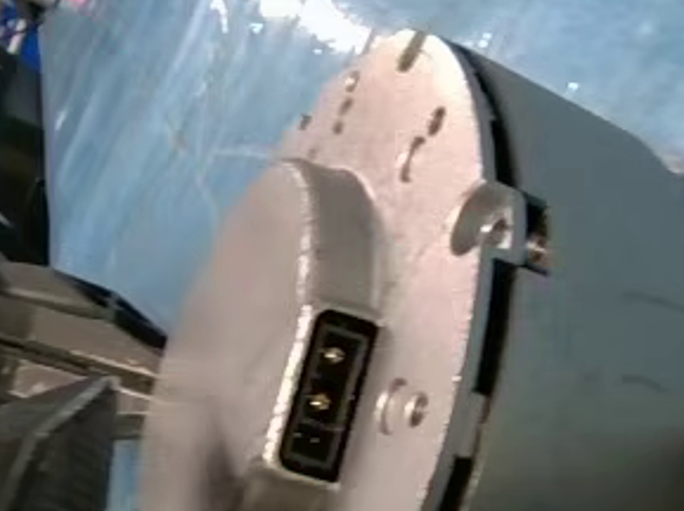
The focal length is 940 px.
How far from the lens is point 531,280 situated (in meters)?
0.085

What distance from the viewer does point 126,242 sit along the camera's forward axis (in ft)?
1.167

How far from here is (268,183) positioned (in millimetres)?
124

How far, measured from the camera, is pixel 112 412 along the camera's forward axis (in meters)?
0.102

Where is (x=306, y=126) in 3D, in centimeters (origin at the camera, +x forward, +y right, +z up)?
(13.8, -0.5, 1.8)

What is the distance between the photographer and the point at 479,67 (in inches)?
4.11

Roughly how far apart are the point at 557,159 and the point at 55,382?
10.1 centimetres

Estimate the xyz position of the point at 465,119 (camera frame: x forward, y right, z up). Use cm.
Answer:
(9.7, 1.2, 1.3)

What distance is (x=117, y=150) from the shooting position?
428mm

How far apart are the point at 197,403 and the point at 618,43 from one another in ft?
0.272

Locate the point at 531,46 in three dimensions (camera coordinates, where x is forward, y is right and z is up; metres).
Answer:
(0.167, 0.032, 0.036)

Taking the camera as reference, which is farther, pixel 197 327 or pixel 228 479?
pixel 197 327

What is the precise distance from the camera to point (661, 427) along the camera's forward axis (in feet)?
0.283

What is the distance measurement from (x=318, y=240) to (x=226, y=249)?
0.030 m

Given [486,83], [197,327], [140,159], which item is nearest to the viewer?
[486,83]

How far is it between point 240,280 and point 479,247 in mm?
43

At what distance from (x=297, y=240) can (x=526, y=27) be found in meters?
0.083

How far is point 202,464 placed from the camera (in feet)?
0.362

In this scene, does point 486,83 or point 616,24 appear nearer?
point 486,83

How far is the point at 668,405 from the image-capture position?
87 mm

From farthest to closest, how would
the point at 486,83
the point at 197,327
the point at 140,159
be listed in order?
the point at 140,159, the point at 197,327, the point at 486,83
